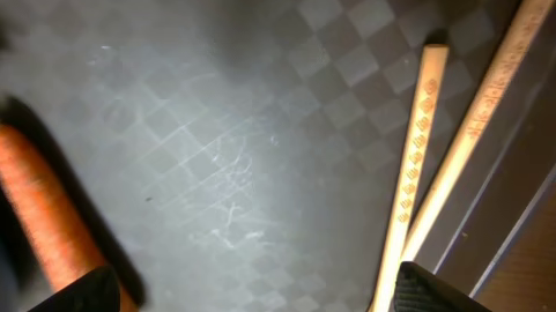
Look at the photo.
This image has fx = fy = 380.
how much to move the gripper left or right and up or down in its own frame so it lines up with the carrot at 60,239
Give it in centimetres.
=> 8.3cm left; 3.0cm down
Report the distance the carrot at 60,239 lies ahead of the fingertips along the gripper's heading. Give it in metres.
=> 0.062m
